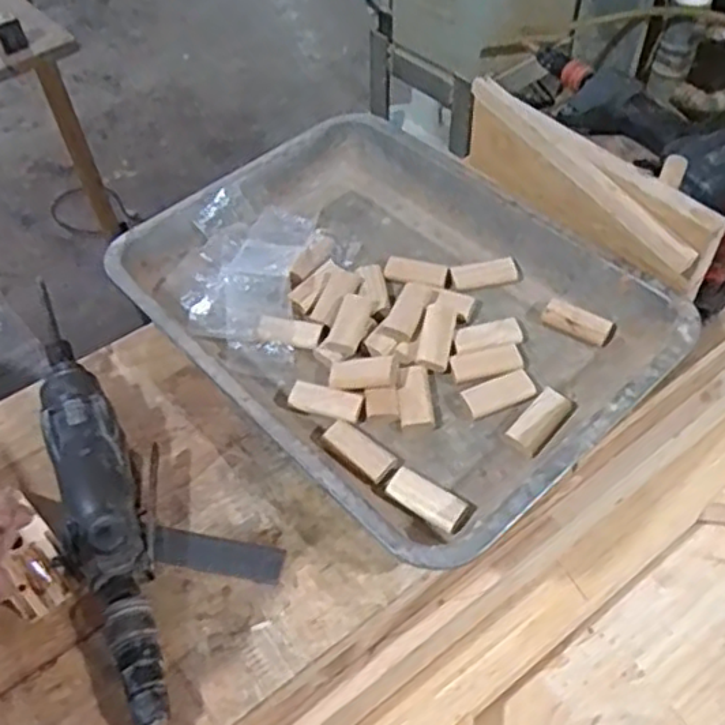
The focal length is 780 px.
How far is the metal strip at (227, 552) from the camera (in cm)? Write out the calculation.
Edge pixels: (154, 544), (282, 568)
Actual size ≈ 8.3 cm
Size in the image = √((282 − 154)² + (568 − 544)²) = 130 px
Depth = focal length × actual size ÷ size in the image = 780 × 8.3 ÷ 130 = 49.8 cm
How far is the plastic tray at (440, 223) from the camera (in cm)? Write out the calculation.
Edge pixels: (261, 154), (576, 462)
Actual size ≈ 34.3 cm
Size in the image = √((576 − 261)² + (462 − 154)²) = 441 px
Depth = focal length × actual size ÷ size in the image = 780 × 34.3 ÷ 441 = 60.7 cm
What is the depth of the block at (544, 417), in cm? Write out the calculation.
Edge pixels: (562, 394), (517, 448)
Actual size ≈ 4.9 cm
Size in the image = √((562 − 517)² + (448 − 394)²) = 70 px
Depth = focal length × actual size ÷ size in the image = 780 × 4.9 ÷ 70 = 54.6 cm
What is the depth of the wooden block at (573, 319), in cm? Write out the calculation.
Edge pixels: (543, 307), (611, 337)
Actual size ≈ 5.8 cm
Size in the image = √((611 − 543)² + (337 − 307)²) = 74 px
Depth = focal length × actual size ÷ size in the image = 780 × 5.8 ÷ 74 = 61.1 cm
